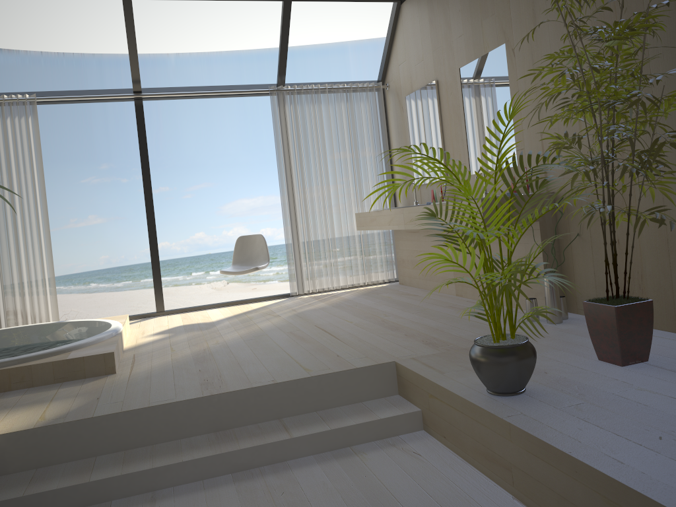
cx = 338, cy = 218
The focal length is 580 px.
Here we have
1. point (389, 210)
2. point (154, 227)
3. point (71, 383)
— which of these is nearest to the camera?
point (71, 383)

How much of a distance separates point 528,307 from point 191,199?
13104 mm

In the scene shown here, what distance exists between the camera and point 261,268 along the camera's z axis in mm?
5141

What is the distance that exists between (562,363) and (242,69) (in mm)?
14547

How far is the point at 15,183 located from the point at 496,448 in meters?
4.64

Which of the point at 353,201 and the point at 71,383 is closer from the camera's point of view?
the point at 71,383

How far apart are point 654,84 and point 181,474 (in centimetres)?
286

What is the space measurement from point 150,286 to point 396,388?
43.8 ft

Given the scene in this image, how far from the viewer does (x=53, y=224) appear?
562 inches

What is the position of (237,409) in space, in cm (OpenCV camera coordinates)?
(-47, 89, 273)

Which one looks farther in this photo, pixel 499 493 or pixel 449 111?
pixel 449 111

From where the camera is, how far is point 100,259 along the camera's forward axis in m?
14.8

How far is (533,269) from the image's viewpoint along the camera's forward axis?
7.58 ft

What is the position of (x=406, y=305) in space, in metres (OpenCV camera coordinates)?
(0.54, 0.69, 4.62)

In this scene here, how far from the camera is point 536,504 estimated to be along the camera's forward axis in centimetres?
189

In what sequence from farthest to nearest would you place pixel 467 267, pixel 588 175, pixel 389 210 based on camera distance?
1. pixel 389 210
2. pixel 467 267
3. pixel 588 175

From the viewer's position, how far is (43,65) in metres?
14.3

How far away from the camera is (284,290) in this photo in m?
16.0

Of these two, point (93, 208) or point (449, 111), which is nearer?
point (449, 111)

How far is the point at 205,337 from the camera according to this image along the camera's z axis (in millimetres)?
4159

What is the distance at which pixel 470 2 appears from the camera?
14.6 feet

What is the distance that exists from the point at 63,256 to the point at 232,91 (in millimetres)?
10670

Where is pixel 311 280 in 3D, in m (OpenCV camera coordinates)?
(-0.26, 0.63, 5.86)
